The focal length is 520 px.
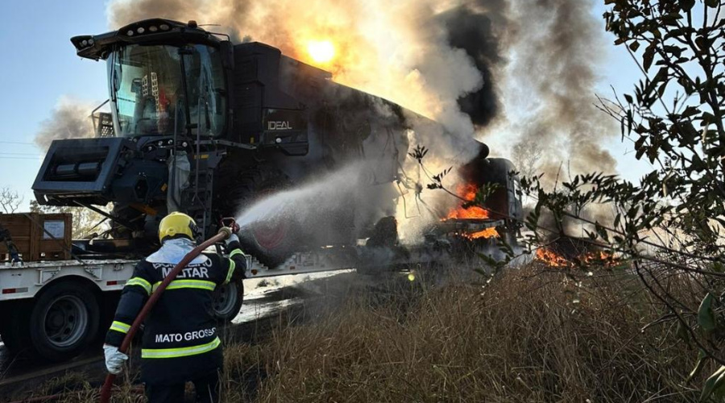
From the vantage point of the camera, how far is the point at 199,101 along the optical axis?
7934 millimetres

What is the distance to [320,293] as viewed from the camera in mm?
8508

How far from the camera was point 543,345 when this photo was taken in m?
3.44

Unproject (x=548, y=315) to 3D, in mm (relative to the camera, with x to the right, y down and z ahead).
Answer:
(1310, 804, 3639)

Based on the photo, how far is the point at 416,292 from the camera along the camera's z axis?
5.62 meters

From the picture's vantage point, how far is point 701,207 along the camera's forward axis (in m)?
2.10

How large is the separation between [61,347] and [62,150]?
3.01 meters

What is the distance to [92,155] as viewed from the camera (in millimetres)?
7293

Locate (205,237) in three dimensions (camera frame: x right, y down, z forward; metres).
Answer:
(-2.21, 0.50, 7.23)

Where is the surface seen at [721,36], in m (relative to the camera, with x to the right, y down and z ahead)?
(1.10, -0.51, 1.58)

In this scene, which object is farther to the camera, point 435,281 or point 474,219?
point 474,219

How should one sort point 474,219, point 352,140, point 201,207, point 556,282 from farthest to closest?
point 474,219 > point 352,140 > point 201,207 > point 556,282

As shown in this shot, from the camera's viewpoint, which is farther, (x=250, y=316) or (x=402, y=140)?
(x=402, y=140)

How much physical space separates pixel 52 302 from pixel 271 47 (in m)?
4.97

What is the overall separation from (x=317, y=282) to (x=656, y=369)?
26.5 ft

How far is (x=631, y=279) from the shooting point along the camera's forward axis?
3.08 meters

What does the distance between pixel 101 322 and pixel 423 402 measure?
4.98 m

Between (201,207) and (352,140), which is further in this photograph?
(352,140)

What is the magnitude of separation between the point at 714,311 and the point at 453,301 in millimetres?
2973

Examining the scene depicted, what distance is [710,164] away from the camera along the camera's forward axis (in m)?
1.55

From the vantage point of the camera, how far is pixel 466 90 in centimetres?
1512

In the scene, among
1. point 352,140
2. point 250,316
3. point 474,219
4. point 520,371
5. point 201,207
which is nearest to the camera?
point 520,371

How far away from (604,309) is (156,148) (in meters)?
6.46
